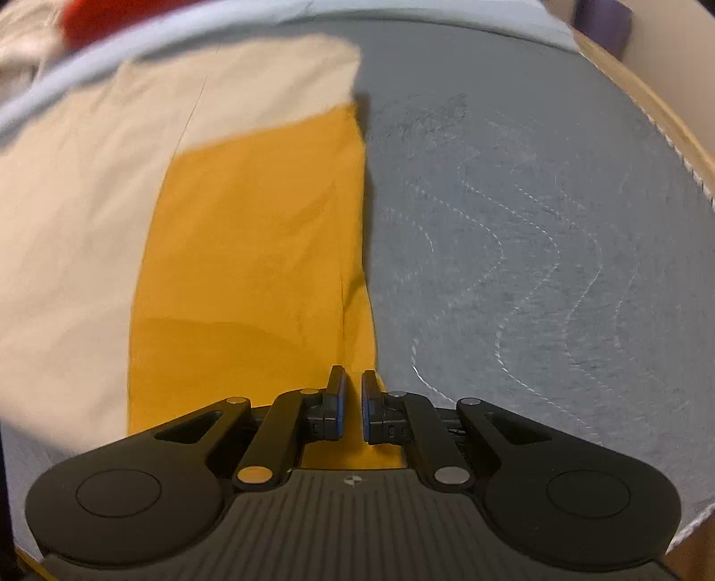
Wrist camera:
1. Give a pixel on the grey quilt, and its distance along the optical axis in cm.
(536, 233), 23.9 cm
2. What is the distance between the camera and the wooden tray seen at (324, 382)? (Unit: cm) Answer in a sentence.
This image doesn't seem to have a wooden tray in it.
